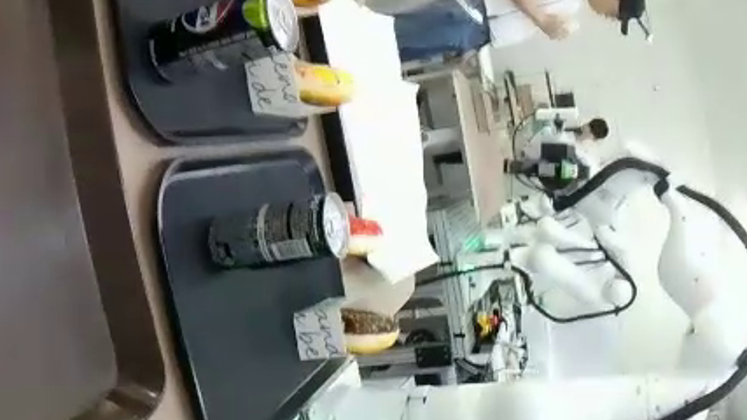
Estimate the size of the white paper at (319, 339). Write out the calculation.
Physical span: about 6.0 cm
Edges: (318, 304), (320, 360)
Span in the image = sqrt((320 - 318)^2 + (360 - 304)^2) = 56 px
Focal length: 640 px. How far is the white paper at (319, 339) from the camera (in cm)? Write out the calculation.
Distance from the camera = focal length * physical span / span in the image = 640 * 6.0 / 56 = 68.6 cm
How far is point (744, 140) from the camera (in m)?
4.111
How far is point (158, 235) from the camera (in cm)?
46.0
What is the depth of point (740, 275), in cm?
89.3
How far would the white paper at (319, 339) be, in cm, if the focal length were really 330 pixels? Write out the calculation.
Distance from the camera = focal length * physical span / span in the image = 330 * 6.0 / 56 = 35.4 cm
